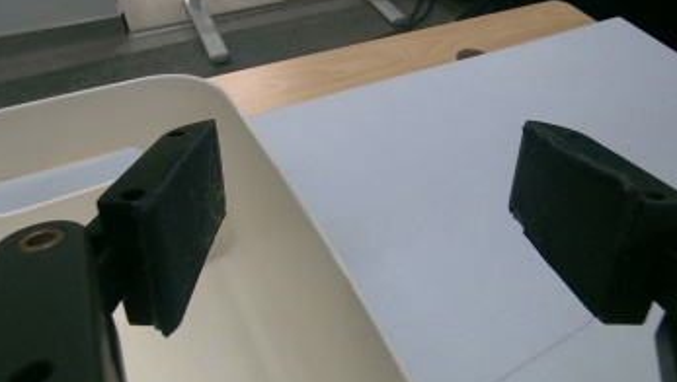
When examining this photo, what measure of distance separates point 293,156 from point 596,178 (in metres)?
0.318

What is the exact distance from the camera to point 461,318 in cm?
29.8

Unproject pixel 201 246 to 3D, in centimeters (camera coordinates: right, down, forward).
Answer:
(-3.1, 1.2, 9.5)

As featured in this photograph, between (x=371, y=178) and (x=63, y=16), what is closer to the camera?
(x=371, y=178)

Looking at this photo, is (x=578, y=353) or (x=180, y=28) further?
(x=180, y=28)

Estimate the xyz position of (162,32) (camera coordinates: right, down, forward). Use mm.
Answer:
(-714, -647, 1709)

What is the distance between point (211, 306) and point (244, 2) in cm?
190.5

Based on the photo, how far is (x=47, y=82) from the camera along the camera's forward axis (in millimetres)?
1457

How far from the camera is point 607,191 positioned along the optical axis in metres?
0.080

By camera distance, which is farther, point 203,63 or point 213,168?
point 203,63

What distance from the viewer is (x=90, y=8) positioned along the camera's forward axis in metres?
1.592

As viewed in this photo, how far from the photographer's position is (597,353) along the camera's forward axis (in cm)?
29.1

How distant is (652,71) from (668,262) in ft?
1.935

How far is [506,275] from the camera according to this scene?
32.3 cm

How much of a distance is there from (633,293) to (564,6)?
73.3 cm

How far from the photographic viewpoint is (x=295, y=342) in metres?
0.274

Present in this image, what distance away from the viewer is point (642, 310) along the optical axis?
82 millimetres

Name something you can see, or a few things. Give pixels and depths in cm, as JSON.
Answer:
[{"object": "slot handle", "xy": [49, 184], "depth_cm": 34.0}, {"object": "basket", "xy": [250, 137], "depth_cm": 19.2}]
